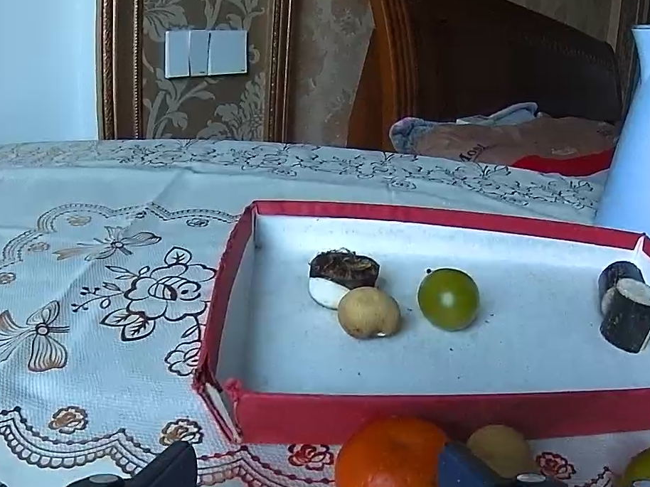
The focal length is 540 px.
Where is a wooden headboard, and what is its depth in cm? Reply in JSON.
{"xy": [451, 50], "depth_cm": 125.1}
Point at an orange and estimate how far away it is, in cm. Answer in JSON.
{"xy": [388, 464], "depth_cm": 17.0}
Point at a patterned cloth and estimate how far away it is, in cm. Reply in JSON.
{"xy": [1, 313], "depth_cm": 27.6}
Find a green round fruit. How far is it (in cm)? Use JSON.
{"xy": [448, 294], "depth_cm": 27.9}
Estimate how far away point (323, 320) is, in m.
0.293
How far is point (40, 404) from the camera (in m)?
0.217
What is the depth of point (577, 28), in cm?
189.1
